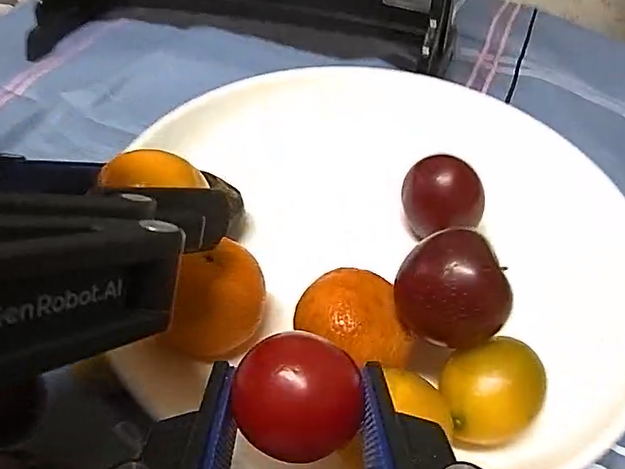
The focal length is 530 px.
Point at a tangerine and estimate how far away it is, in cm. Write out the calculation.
Position in the image: (353, 317)
Endpoints: (308, 287), (412, 344)
Size in pixels = sqrt((412 - 308)^2 + (344 - 287)^2) = 119 px
Physical size ≈ 4.1 cm
Depth = focal length * physical size / size in pixels = 530 * 4.1 / 119 = 18.3 cm
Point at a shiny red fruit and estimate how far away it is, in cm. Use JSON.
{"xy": [296, 402], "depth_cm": 10.2}
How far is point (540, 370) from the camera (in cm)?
15.8
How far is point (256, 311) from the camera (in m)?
0.187
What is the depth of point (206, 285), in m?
0.177
